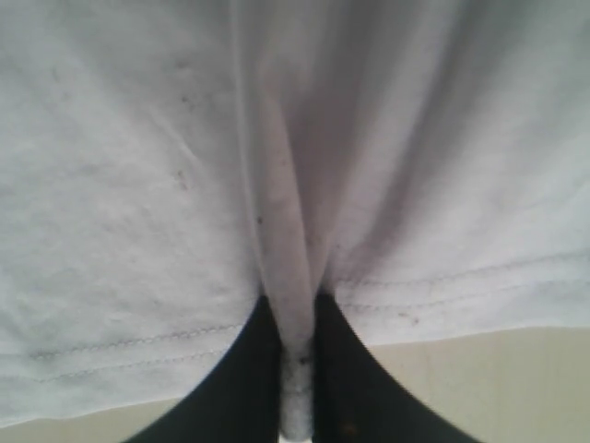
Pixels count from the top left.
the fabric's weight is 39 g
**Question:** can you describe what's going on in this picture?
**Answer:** a dark two-fingered gripper at the bottom is pinching a piece of whitish fabric near its edge. the fabric is bunched into a fold where it's held, and it fills most of the view above a pale surface.

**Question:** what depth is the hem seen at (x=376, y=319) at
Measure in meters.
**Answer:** Roughly 0.123 m.

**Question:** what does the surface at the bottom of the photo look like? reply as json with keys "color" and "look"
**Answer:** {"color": "beige", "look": "plain and smooth"}

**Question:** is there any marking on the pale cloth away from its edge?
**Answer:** yes, there are a few small dark specks scattered on it.

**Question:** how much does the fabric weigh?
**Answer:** the fabric weighs 39 g.

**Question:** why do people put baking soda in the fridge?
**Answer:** it helps absorb and neutralize unwanted smells.

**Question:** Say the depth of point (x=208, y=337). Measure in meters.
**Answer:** Roughly 0.128 m.

